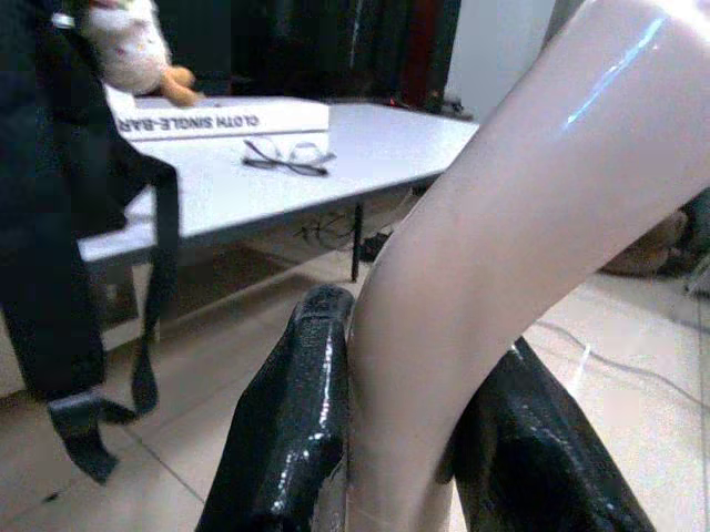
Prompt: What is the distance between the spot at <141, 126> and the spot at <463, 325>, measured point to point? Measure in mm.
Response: 758 mm.

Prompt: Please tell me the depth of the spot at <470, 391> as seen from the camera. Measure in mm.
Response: 64 mm.

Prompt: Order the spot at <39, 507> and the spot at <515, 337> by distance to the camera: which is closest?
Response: The spot at <515, 337>.

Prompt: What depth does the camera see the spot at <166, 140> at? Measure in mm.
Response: 721 mm.

